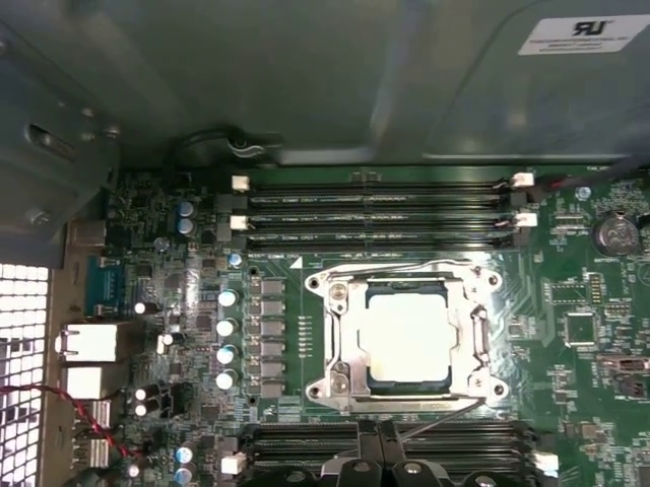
Operator: In this picture, how far from the camera is the cpu cover at (344, 340)?
Options: 20.3 cm | 11.4 cm
Robot: 20.3 cm
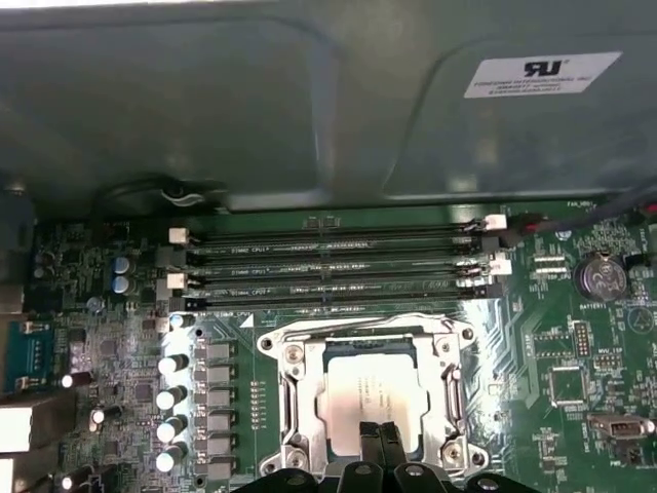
Operator: In this picture, how far from the camera is the cpu cover at (361, 331)?
Options: 18.9 cm | 12.8 cm | 5.9 cm | 8.7 cm
Robot: 18.9 cm
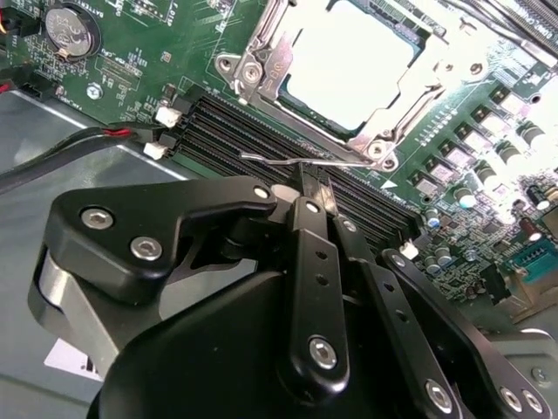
Operator: In this picture, how far from the camera is the cpu cover at (252, 70)?
Options: 5.7 cm | 15.2 cm | 9.3 cm
Robot: 15.2 cm
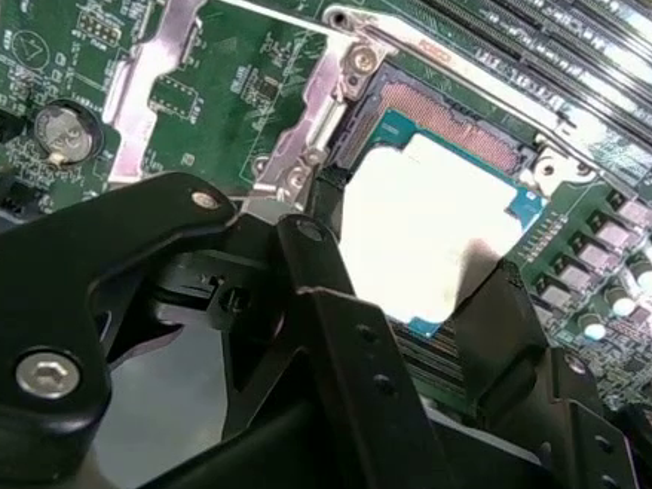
Operator: In this picture, how far from the camera is point (24, 378)?
Options: 6.3 cm | 3.8 cm
Robot: 6.3 cm
